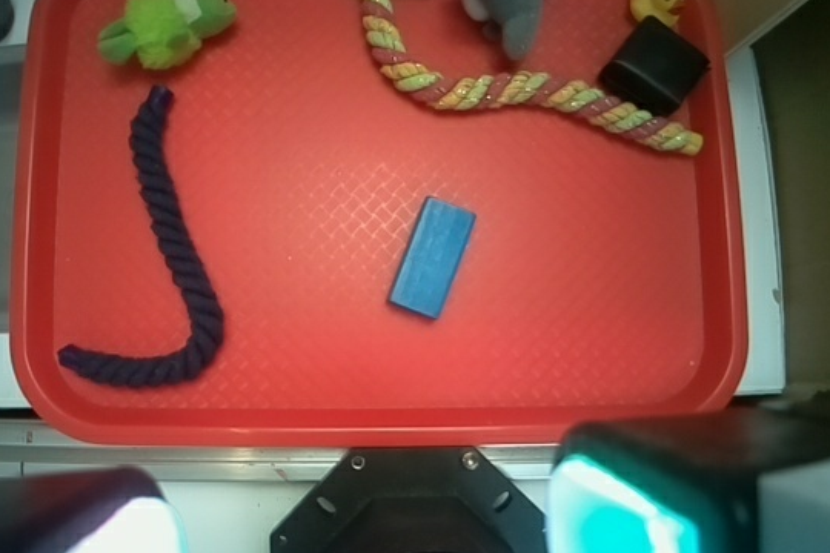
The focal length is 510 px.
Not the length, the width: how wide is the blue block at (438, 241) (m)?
The real width of the blue block at (438, 241) is roughly 0.028 m.
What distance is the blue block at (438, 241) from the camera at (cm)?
Relative to the camera, the blue block at (438, 241) sits at a depth of 27.2 cm.
